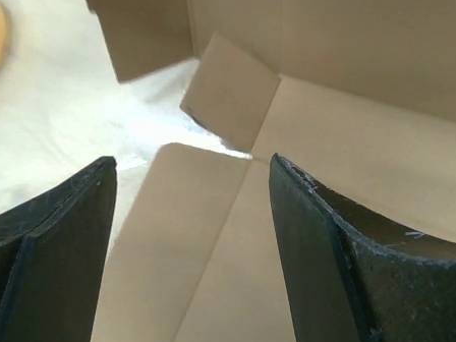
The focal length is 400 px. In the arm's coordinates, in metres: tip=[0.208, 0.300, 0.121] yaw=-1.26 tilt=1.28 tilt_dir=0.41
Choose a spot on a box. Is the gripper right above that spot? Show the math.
Box: at (367, 73)
Going straight down, the gripper lands at: (251, 211)
Offset right in the image: about 0.076 m
Offset up in the image: about 0.072 m
Image right, in the arm's axes = (cos(yaw), sin(yaw)) = (cos(-1.26), sin(-1.26)) = (0.306, -0.952)
Image up, in the arm's axes = (-sin(yaw), cos(yaw)) = (0.952, 0.306)
Move = offset right * image right + offset up * image up = 0.076 * (0.306, -0.952) + 0.072 * (0.952, 0.306) = (0.092, -0.050) m
Goal = tip + move = (0.208, 0.300) + (0.092, -0.050) = (0.300, 0.250) m
Distance to move = sqrt(0.092^2 + (-0.050)^2) = 0.105 m
Lined up (within 0.02 m)? 0.105 >= 0.02, so no
